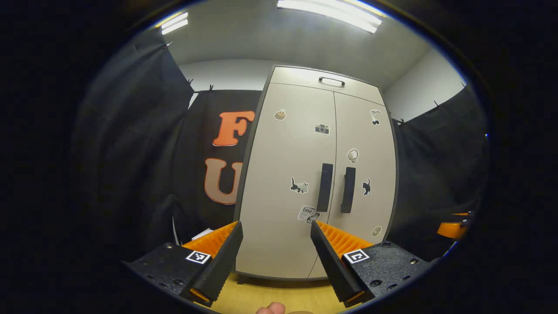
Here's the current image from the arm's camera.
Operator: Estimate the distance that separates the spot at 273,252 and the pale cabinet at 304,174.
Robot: ~299 millimeters
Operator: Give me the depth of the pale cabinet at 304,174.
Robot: ~400 millimeters
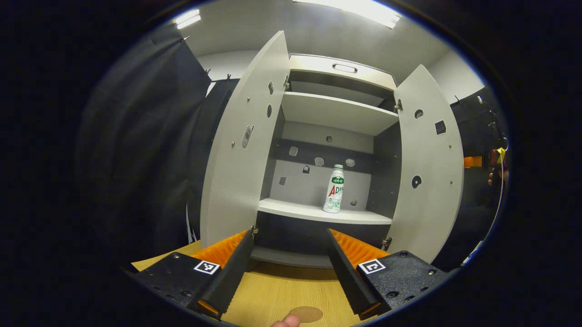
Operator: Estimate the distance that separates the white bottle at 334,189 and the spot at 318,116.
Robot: ~366 millimeters
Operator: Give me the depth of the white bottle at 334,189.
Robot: ~509 millimeters
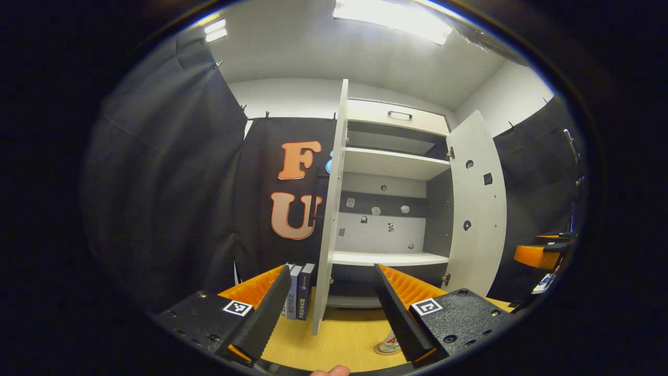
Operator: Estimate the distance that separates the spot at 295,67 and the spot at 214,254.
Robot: ~2581 millimeters
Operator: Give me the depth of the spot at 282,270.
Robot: ~130 millimeters
